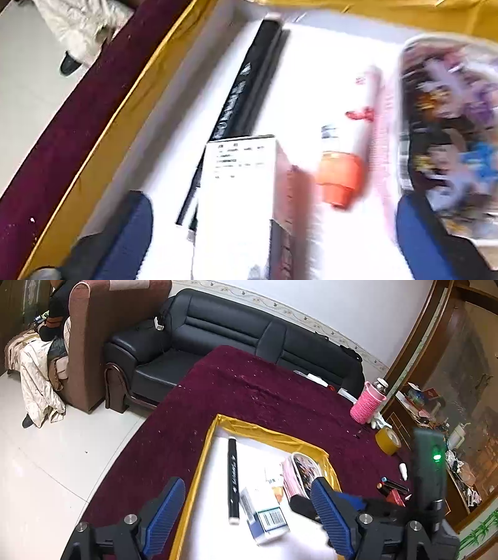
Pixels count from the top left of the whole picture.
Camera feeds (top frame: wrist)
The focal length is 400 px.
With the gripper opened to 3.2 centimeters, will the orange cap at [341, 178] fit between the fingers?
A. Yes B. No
A
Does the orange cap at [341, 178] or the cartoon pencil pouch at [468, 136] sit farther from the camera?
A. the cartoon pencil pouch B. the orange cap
B
